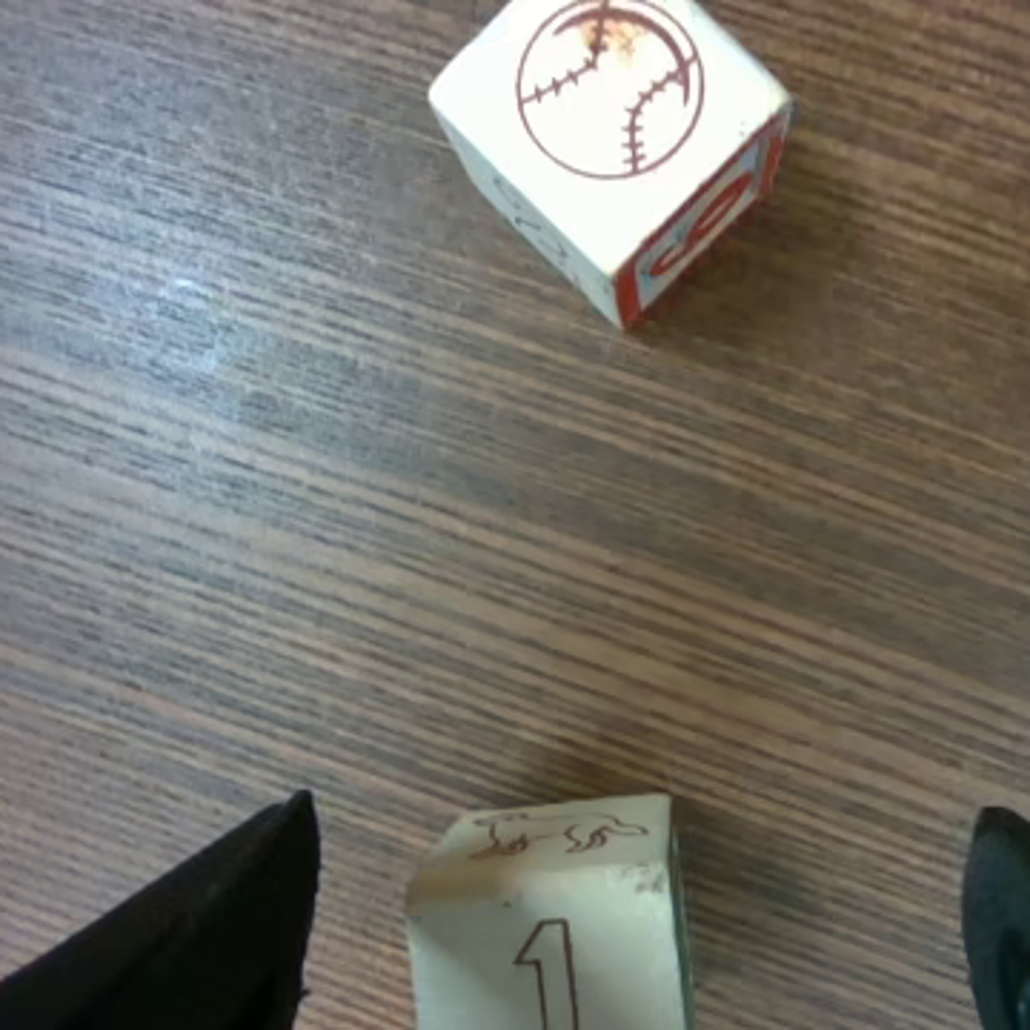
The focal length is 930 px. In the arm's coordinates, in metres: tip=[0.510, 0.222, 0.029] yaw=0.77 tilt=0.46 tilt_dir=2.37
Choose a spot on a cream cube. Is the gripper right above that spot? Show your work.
Cream cube: at (545, 891)
Where the gripper would land: (641, 807)
Gap right in the picture ~ -0.011 m
Gap up in the picture ~ -0.007 m
Picture right, in the arm's axes = (cos(yaw), sin(yaw)) = (cos(0.77), sin(0.77)) = (0.718, 0.696)
Picture up, in the arm's axes = (-sin(yaw), cos(yaw)) = (-0.696, 0.718)
Move = gap right * picture right + gap up * picture up = -0.011 * (0.718, 0.696) + (-0.007) * (-0.696, 0.718) = (-0.003, -0.013) m
Target = tip + move = (0.510, 0.222) + (-0.003, -0.013) = (0.507, 0.209) m
Distance to move = sqrt((-0.003)**2 + (-0.013)**2) = 0.013 m
Lined up (within 0.02 m)? 0.013 < 0.02, so yes
